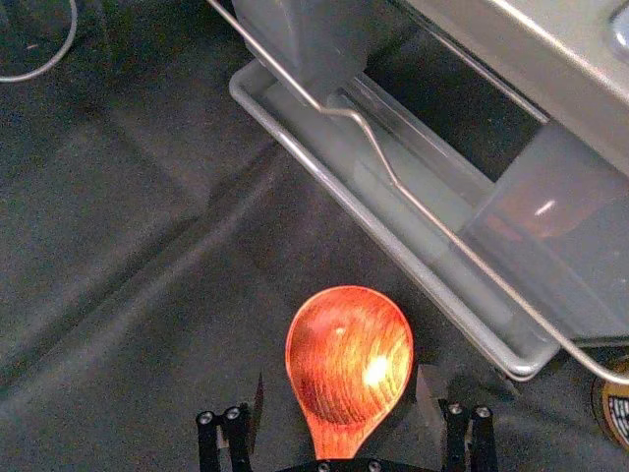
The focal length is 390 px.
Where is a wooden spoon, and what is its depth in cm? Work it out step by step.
Location: (350, 339)
Endpoints: (327, 290), (375, 427)
Size in pixels = √((375 − 327)² + (427 − 290)²) = 145 px
True size ≈ 6.6 cm
Distance = focal length × true size / size in pixels = 390 × 6.6 / 145 = 17.8 cm
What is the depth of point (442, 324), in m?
0.207
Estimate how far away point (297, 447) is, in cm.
19.8
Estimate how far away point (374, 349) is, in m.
0.183
